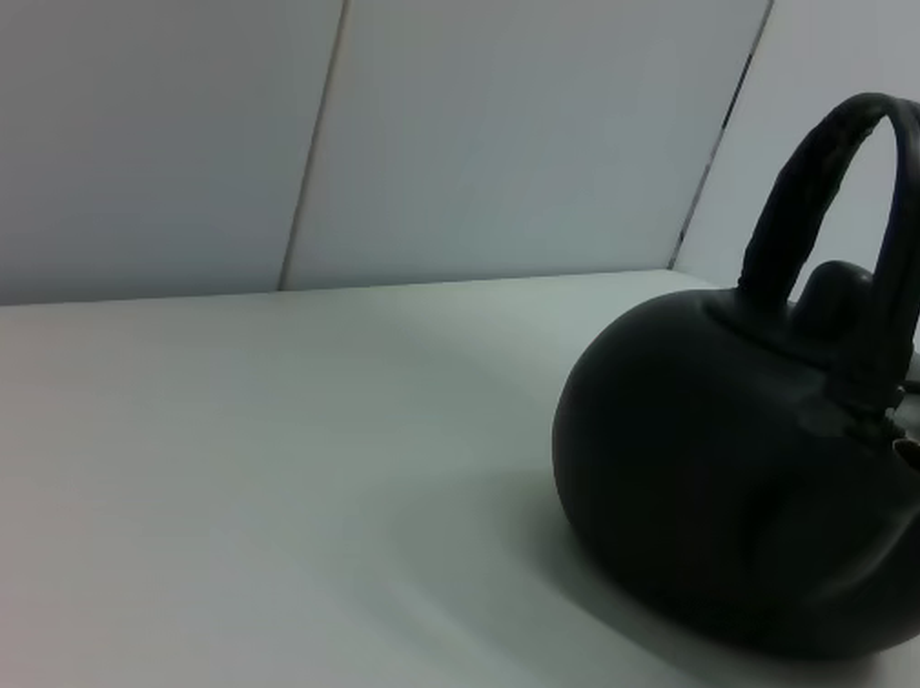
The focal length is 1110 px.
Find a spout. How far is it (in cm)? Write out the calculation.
Position in the image: (829, 536)
Opposite edges: (829, 483), (878, 565)
Size in the image = sqrt((878 - 829)**2 + (565 - 483)**2) = 96 px
Actual size ~ 2.3 cm
Distance = focal length * actual size / size in the image = 1110 * 2.3 / 96 = 26.6 cm
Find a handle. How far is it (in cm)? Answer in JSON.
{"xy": [869, 368], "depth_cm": 27.9}
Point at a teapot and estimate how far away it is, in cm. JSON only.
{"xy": [776, 474], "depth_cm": 27.9}
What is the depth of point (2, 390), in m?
0.35
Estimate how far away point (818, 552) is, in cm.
27.3
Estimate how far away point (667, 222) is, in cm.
79.5
